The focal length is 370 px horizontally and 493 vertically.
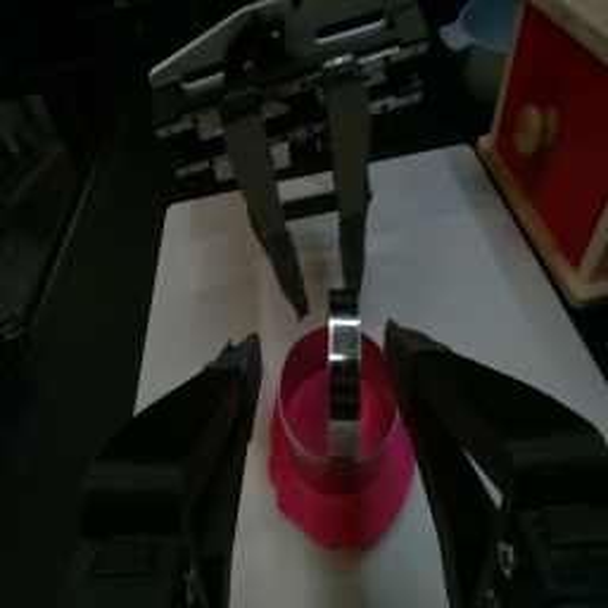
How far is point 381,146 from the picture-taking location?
0.371 meters

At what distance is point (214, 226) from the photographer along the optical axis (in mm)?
335

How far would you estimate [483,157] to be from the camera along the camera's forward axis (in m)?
0.339

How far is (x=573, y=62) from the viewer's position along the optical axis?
232 mm

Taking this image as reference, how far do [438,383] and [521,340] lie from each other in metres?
0.181

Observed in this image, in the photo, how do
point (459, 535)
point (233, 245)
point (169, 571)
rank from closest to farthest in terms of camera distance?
1. point (169, 571)
2. point (459, 535)
3. point (233, 245)

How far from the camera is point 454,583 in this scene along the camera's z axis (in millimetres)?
100

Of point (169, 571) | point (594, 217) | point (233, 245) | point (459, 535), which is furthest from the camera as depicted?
point (233, 245)

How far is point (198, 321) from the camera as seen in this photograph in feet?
0.926

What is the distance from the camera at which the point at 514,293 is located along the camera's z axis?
26.6cm

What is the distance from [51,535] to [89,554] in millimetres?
194

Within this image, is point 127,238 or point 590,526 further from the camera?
point 127,238

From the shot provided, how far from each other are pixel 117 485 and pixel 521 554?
0.077 metres

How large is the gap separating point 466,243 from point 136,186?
320 millimetres

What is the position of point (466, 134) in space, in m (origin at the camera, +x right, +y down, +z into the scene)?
(0.162, -0.127, 0.368)

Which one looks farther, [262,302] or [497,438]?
[262,302]

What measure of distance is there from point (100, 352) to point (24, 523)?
0.305ft

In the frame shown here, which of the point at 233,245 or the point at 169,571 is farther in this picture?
the point at 233,245

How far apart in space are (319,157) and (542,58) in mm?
191

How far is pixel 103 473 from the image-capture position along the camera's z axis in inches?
2.81

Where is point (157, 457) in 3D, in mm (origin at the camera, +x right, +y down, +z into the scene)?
(-29, 23, 74)

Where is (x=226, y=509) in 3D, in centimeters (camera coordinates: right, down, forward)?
(-2.2, 4.4, 10.6)

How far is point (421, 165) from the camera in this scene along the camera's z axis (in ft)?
1.151
